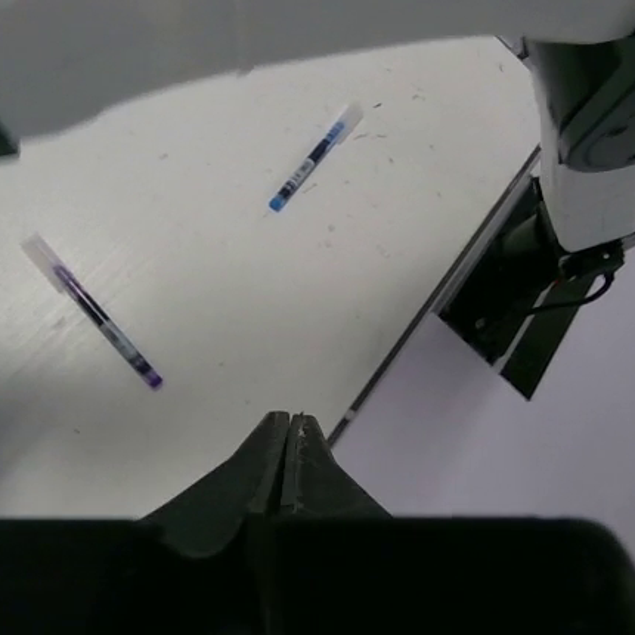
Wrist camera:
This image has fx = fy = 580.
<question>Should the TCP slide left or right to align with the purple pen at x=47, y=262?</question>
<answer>Left.</answer>
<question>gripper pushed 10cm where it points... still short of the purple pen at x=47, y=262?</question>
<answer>Yep.</answer>
